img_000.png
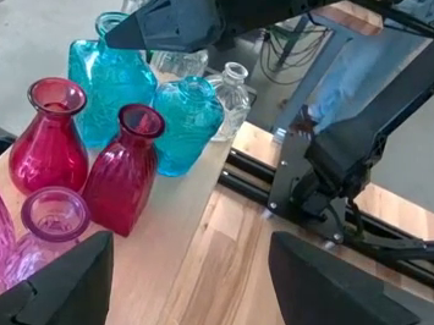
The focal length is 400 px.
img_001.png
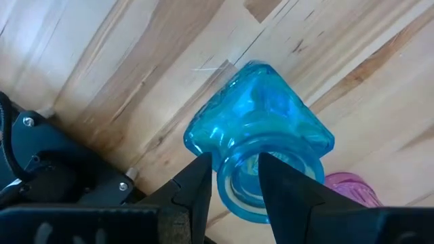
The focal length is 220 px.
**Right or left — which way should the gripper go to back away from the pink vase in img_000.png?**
right

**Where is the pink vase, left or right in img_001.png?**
right

